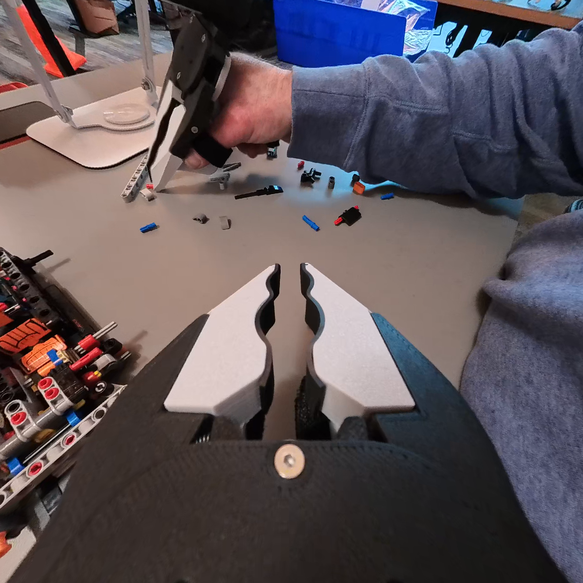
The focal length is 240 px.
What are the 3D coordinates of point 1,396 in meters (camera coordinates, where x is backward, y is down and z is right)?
(-0.132, 0.057, -0.157)

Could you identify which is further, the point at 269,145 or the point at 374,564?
the point at 269,145

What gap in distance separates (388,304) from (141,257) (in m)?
0.23

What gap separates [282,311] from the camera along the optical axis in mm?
211

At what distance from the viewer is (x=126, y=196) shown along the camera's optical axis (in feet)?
0.88

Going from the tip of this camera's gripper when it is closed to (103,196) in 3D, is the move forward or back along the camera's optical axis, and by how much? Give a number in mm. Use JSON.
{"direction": "forward", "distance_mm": 126}

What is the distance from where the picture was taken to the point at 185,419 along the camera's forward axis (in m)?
0.06

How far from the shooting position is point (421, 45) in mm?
463

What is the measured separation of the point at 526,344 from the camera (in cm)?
16.7

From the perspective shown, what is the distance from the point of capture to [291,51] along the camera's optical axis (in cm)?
54.0

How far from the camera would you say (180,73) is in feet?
0.72

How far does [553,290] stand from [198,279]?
10.49 inches

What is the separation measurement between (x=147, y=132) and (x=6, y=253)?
0.25 m

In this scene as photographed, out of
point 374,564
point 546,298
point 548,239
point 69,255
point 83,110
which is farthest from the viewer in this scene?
point 83,110

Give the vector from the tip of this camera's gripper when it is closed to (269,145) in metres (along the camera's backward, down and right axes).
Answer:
(-0.141, -0.159, -0.026)

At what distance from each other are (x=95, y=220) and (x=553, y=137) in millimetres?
460

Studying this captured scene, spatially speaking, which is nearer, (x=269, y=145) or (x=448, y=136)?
(x=448, y=136)

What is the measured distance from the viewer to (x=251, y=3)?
190mm

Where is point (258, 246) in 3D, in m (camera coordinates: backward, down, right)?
(-0.251, -0.046, -0.034)

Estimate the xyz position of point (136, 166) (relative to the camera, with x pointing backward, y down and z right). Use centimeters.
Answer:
(-31.2, -15.9, -19.7)

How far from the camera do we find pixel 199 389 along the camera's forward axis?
67mm

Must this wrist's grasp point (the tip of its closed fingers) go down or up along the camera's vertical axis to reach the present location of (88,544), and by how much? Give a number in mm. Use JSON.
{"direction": "down", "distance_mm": 56}

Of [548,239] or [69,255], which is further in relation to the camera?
[69,255]

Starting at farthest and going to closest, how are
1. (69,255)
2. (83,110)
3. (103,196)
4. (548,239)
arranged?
1. (83,110)
2. (103,196)
3. (69,255)
4. (548,239)

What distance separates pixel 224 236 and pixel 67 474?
206 millimetres

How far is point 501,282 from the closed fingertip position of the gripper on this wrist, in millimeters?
193

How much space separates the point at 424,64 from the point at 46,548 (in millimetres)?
369
